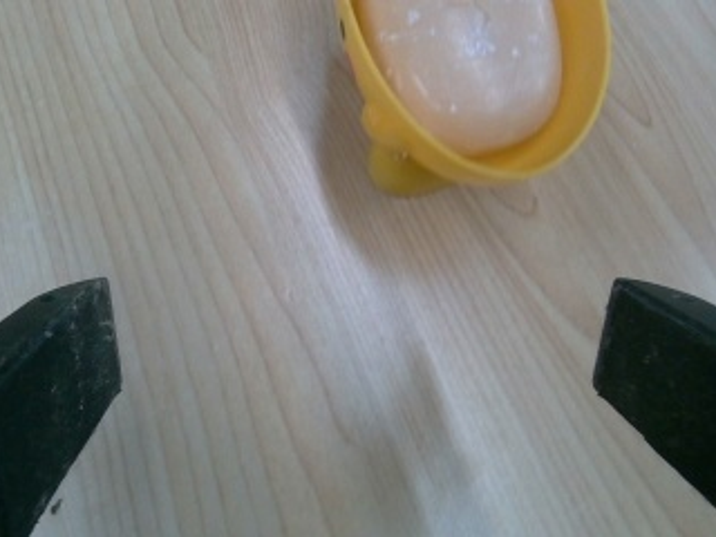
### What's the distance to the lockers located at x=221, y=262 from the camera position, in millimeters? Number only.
Not in this picture.

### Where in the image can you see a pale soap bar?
x=464, y=61

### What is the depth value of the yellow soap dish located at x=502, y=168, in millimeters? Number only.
143

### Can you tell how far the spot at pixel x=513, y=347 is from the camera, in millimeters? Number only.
171

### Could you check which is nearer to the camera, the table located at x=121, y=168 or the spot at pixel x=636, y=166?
table located at x=121, y=168

